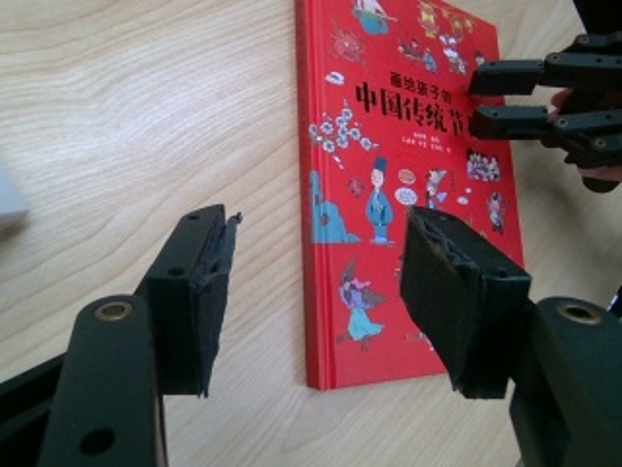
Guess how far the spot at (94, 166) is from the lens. 16.6cm
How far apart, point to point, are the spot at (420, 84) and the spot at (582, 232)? 21.1cm
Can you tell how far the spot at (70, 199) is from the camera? 16.0cm
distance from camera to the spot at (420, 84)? 27.3cm
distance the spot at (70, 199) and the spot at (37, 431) 12.2cm
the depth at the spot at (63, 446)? 4.5cm
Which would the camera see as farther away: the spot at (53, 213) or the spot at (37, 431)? the spot at (53, 213)
